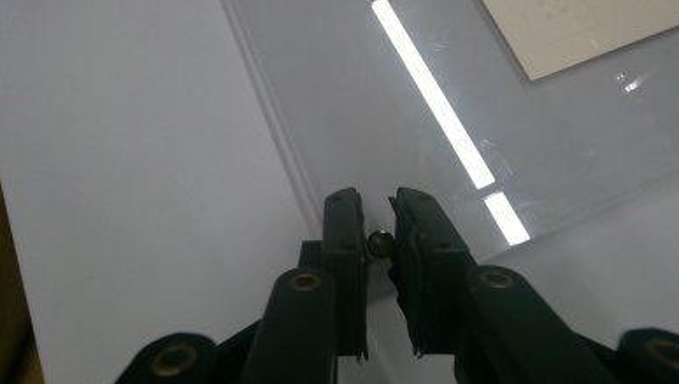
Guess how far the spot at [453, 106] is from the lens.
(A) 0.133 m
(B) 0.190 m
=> A
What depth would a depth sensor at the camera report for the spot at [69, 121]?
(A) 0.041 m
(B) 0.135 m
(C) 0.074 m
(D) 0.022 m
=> B
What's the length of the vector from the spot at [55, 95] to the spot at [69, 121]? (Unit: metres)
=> 0.013 m.
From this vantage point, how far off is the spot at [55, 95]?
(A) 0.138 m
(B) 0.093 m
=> A
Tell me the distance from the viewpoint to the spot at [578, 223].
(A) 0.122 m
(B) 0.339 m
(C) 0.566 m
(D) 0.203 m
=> A
